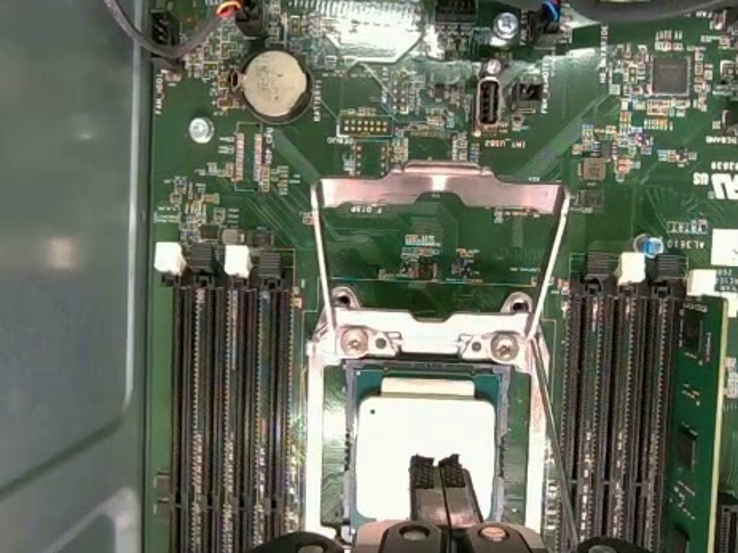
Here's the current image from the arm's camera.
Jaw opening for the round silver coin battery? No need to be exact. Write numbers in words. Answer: Two centimetres.
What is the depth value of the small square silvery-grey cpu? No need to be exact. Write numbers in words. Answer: Twenty centimetres.
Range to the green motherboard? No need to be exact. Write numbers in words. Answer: Twenty centimetres.
